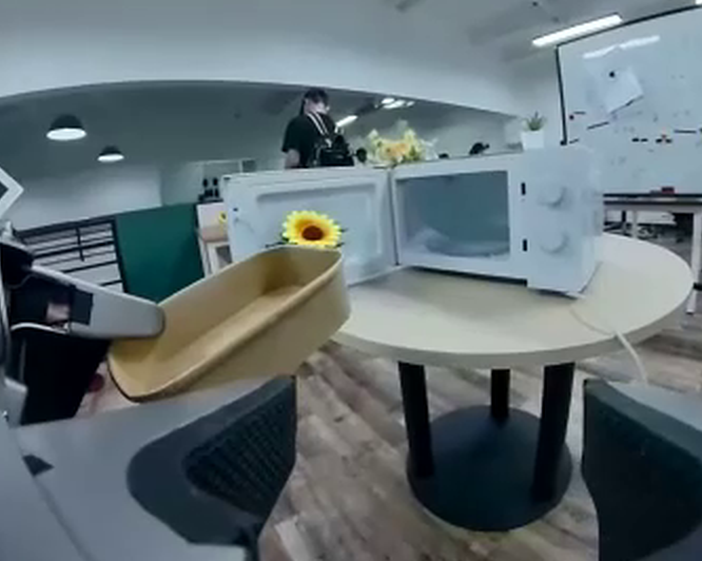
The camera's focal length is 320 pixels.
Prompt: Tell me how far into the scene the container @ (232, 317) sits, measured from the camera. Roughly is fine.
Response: 28 cm

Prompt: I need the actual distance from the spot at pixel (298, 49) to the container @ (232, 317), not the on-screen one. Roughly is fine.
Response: 350 cm

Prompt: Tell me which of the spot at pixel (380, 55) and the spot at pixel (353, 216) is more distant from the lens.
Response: the spot at pixel (380, 55)

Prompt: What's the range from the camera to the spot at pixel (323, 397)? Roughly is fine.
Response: 155 cm

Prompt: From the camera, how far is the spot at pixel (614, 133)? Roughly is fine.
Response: 111 cm

